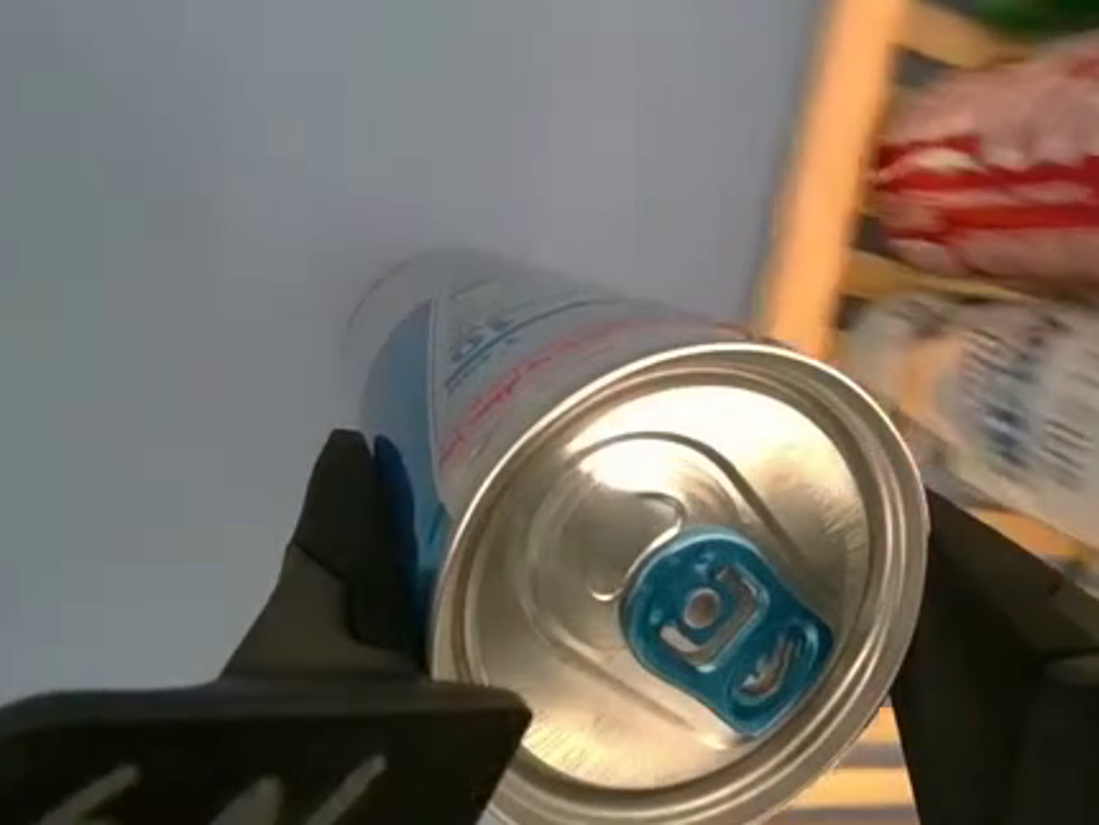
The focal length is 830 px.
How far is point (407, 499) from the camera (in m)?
0.087
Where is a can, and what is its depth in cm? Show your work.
Position in the image: (653, 486)
Endpoints: (399, 540), (923, 540)
Span in the image = 923 - 399 = 524 px
Actual span ≈ 5.5 cm
Distance = focal length × actual span / span in the image = 830 × 5.5 / 524 = 8.7 cm
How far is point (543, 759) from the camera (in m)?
0.085
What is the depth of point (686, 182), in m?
0.260
